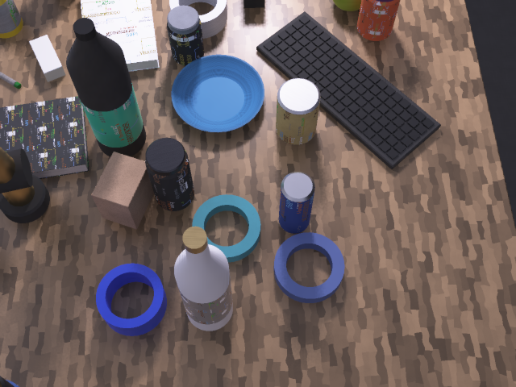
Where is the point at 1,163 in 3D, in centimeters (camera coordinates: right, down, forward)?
(-37.6, -4.4, 101.1)

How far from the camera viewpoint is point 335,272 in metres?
1.123

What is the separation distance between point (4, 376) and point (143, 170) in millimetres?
387

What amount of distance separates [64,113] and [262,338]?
0.542m

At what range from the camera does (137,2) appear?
1.367 meters

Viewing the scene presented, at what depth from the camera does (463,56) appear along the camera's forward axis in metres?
1.342

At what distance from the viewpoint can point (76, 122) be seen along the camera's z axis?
1244 millimetres

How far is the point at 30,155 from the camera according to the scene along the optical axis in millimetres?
1215

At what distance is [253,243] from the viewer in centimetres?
114.5

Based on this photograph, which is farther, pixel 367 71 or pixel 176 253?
pixel 367 71

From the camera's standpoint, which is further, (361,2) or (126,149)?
(361,2)

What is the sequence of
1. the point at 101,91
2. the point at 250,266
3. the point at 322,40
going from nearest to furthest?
the point at 101,91 → the point at 250,266 → the point at 322,40

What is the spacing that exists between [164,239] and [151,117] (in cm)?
24.6

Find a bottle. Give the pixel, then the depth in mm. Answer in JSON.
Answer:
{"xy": [204, 281], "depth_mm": 921}

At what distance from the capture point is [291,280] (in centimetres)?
111.6

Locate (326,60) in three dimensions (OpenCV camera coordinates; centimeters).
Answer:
(13.0, -25.3, 131.6)

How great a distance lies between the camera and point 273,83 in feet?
4.311

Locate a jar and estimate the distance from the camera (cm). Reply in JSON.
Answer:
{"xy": [169, 173], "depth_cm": 107.3}

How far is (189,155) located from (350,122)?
298 mm
